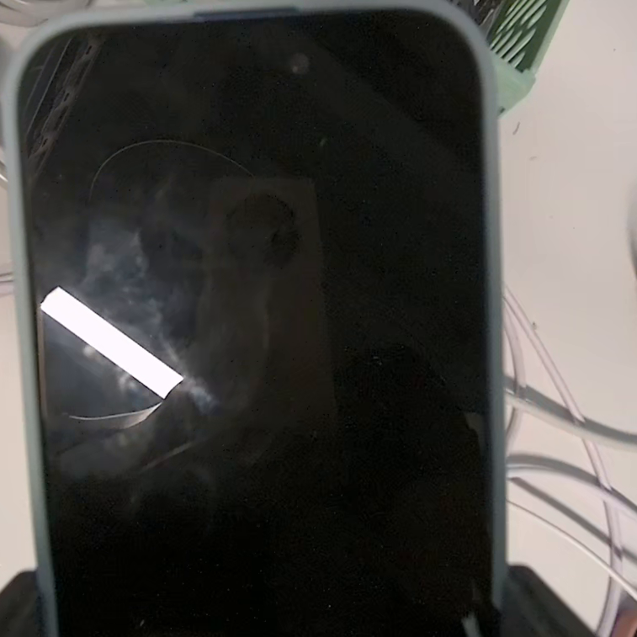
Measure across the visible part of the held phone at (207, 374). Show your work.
True size ≈ 6.7 cm
Opposite edges: (25, 388), (500, 354)
Size in the image = √((500 − 25)² + (388 − 354)²) = 476 px
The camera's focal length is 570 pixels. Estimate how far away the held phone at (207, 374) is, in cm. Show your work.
Depth = focal length × true size ÷ size in the image = 570 × 6.7 ÷ 476 = 8.0 cm
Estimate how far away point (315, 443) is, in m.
0.080
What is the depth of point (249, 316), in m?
0.080
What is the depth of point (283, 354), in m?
0.080
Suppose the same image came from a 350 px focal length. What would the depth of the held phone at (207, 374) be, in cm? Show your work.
Depth = focal length × true size ÷ size in the image = 350 × 6.7 ÷ 476 = 4.9 cm
